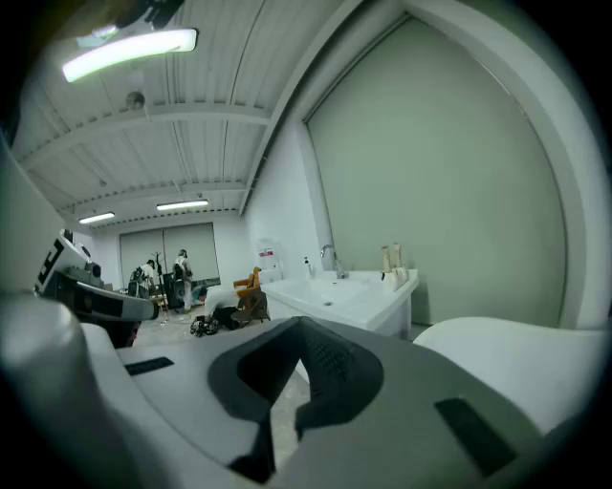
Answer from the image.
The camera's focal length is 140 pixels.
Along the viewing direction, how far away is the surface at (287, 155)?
1.61 m
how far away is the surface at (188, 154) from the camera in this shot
1.81 m
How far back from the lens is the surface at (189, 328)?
1.98 m
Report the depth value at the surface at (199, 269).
3.93 m
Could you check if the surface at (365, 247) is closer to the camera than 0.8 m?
no
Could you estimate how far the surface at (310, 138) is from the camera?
1.45 m
